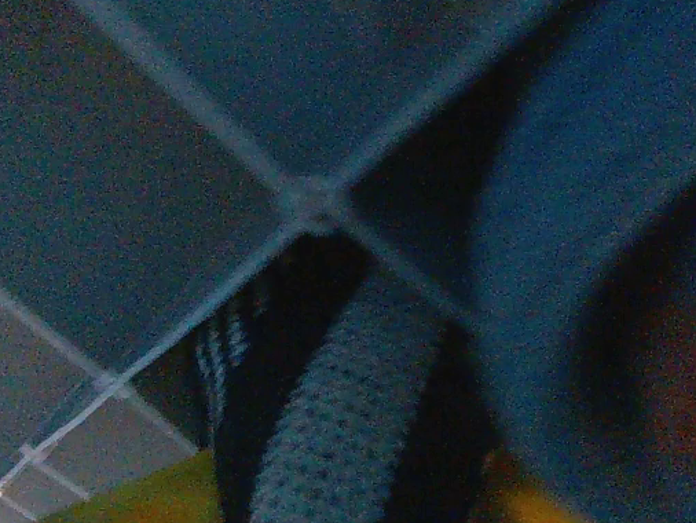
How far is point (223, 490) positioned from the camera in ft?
0.247

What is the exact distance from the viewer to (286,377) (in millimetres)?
81

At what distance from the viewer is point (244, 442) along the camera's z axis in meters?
0.077

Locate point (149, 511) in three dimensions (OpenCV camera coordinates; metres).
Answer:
(-0.027, 0.034, 0.071)

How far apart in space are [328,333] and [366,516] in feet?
0.091

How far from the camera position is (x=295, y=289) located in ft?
0.313

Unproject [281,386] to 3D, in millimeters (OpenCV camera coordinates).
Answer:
(-10, 19, 80)

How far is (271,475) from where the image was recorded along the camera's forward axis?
70 mm

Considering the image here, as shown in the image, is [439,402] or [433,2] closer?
[439,402]

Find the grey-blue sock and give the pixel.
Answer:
(583, 197)

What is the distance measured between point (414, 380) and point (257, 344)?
1.05 inches

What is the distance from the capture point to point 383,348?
8.1 centimetres

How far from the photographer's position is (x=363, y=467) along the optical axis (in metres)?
0.071

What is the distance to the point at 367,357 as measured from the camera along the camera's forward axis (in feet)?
0.261

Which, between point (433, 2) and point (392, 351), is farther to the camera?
point (433, 2)

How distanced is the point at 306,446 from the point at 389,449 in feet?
0.037
